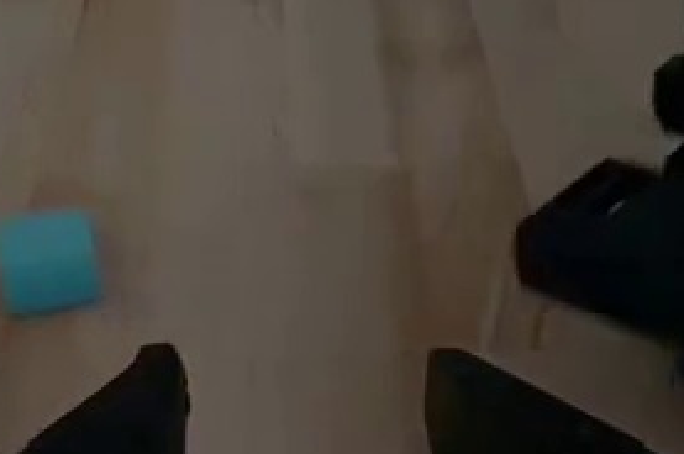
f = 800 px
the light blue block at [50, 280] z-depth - 25 cm
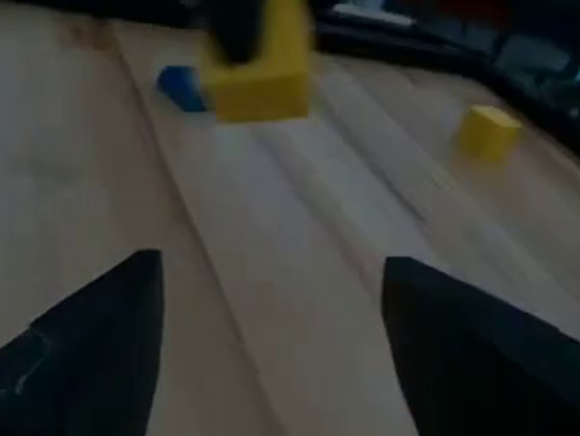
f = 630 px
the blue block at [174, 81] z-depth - 41 cm
